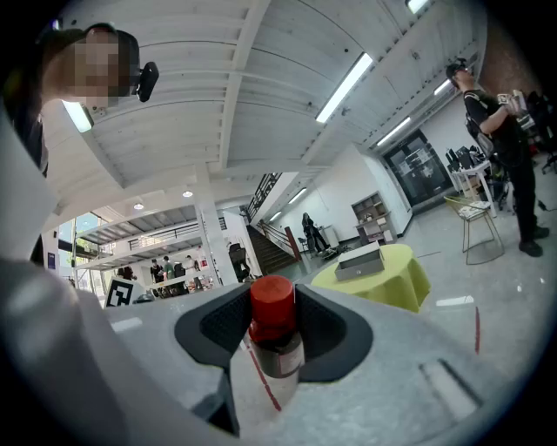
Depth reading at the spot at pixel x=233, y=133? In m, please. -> 1.9 m.
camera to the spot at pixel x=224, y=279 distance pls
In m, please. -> 1.8 m.
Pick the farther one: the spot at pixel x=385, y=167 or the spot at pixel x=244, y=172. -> The spot at pixel x=385, y=167.
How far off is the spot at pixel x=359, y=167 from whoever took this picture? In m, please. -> 3.2 m.
